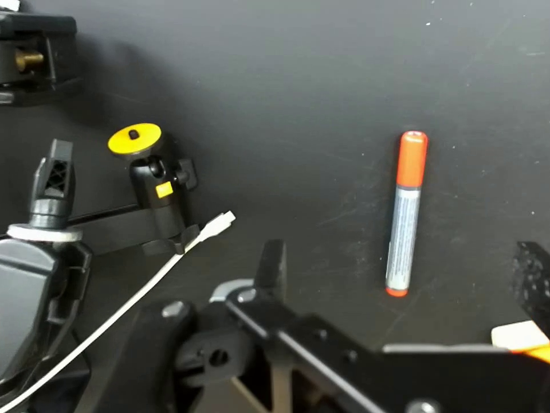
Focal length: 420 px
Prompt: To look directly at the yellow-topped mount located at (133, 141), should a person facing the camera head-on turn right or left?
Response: Right.

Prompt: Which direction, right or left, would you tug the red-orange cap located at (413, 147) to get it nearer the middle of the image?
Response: Left.

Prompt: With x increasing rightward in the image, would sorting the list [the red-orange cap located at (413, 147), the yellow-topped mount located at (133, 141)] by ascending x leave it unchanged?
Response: No.

